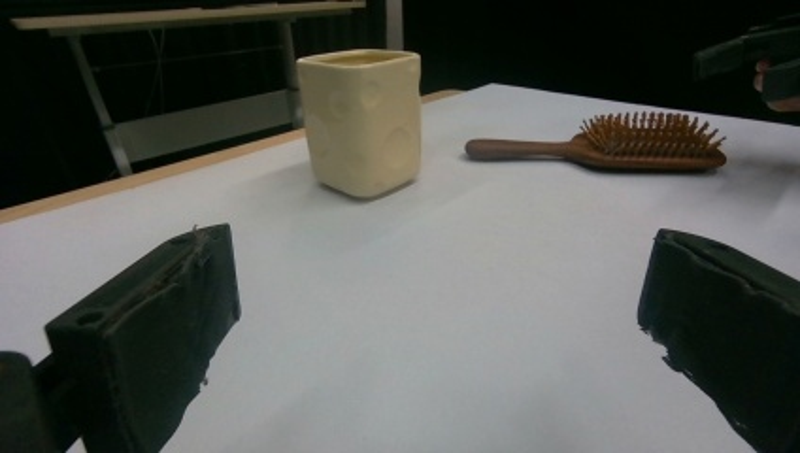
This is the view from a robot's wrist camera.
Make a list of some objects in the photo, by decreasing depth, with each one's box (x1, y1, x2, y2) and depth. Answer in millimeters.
brown wooden hairbrush: [466, 111, 726, 172]; 383 mm
cream ceramic cup: [296, 49, 421, 198]; 307 mm
white folding table: [0, 85, 800, 453]; 233 mm

